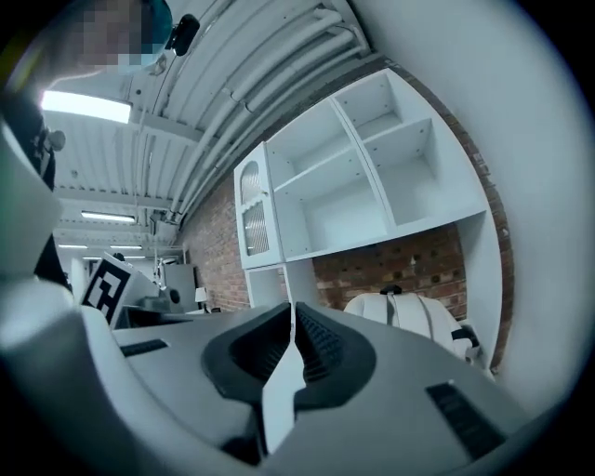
If you stretched a string from the backpack at 409,317 straight to the spot at 291,257, how long would it be?
43.4 cm

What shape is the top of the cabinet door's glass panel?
The top of the glass panel is arched.

Distance, the spot at 280,217 to the spot at 376,233?
43.9 cm

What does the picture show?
A fisheye view past a gripper's dark ridged fingers shows a white shelving unit against a brick wall, with a white bag below it, a person at the upper left, and pipes and lights along the ceiling.

What's the straight distance from the spot at 387,191 over to the spot at 357,187?
14.1 cm

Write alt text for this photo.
Fisheye view from a gripper facing empty white shelves and a white bag by a brick wall.

is the spot at 345,128 further away than 20 cm from cam
Return a boolean.
true

